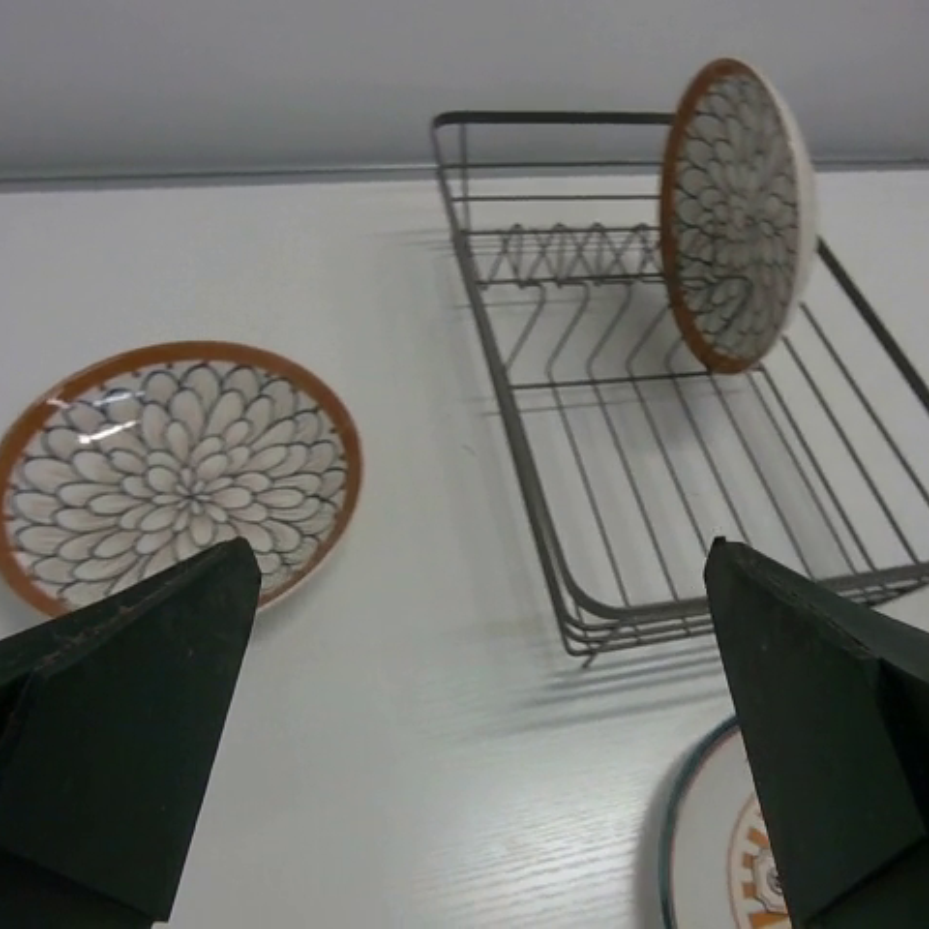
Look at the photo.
[request] Euclidean distance, fingertips → the round petal-patterned plate seen at column 171, row 449?
[reply] ~38.3 centimeters.
